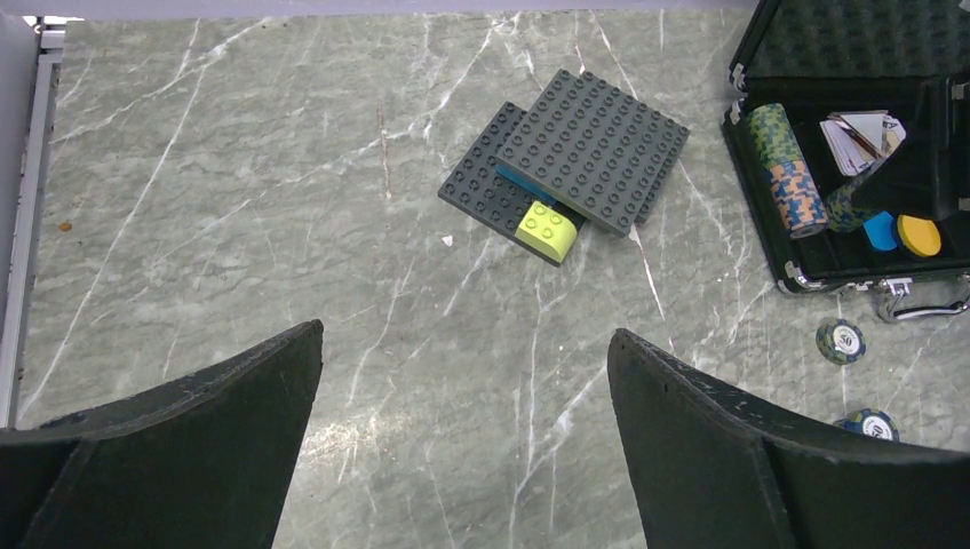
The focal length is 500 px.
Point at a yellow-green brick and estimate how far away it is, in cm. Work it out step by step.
Position in the image: (547, 231)
Endpoints: (524, 217), (570, 246)
Span in pixels = √((570 - 524)² + (246 - 217)²) = 54 px
Physical span ≈ 4.7 cm
Distance = focal length · physical span / span in pixels = 500 · 4.7 / 54 = 43.5 cm
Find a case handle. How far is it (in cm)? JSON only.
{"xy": [893, 313], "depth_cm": 47.4}
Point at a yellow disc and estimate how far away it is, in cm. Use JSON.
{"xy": [921, 237], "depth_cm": 49.2}
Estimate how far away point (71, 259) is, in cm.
38.9
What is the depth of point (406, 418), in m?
0.383
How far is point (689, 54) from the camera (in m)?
0.566
